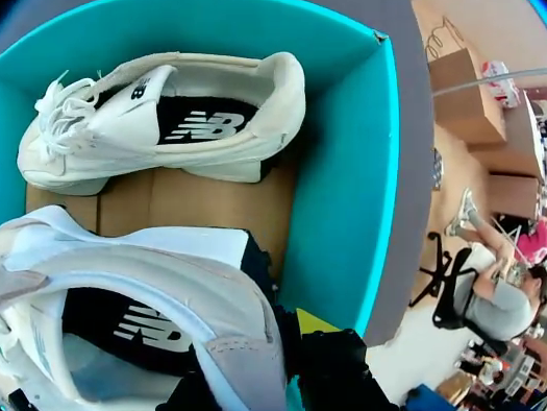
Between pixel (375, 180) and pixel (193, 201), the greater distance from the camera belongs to pixel (193, 201).
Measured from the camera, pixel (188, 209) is 0.204 m away.
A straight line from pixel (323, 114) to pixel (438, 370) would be 3.446 m long.
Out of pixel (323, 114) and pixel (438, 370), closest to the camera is pixel (323, 114).
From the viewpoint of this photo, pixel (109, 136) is 0.101 m away.
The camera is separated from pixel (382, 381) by 1.350 m.
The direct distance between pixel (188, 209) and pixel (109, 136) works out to 0.114 m.
